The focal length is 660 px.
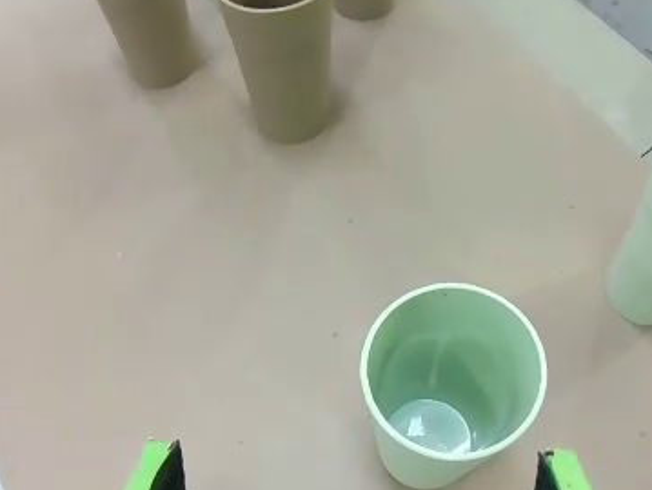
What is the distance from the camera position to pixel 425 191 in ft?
1.779

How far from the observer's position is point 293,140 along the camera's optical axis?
0.570m

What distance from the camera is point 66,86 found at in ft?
2.086

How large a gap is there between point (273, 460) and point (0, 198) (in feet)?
1.171

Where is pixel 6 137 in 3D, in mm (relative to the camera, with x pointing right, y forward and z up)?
(-323, 607, 110)

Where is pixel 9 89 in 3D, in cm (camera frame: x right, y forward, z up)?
(-34.0, 64.1, 16.9)

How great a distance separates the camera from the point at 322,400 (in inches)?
18.08

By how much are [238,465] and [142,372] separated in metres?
0.104

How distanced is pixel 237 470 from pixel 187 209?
0.735 ft

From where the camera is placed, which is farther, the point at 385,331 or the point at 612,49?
the point at 612,49

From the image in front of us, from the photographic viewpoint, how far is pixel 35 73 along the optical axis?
25.61 inches

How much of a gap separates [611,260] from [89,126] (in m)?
0.488

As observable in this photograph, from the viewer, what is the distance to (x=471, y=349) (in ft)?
1.195

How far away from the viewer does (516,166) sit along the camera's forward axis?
0.551 meters

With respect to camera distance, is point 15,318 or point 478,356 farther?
point 15,318

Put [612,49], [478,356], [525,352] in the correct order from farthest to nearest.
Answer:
1. [612,49]
2. [478,356]
3. [525,352]

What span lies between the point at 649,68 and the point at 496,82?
154.2 centimetres

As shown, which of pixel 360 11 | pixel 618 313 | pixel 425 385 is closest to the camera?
pixel 425 385

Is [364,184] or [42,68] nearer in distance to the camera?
[364,184]

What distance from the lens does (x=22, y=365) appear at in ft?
1.589

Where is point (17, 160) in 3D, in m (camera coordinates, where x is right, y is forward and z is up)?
(-0.300, 0.589, 0.083)

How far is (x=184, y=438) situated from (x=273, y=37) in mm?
294

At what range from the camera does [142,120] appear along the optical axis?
602 millimetres
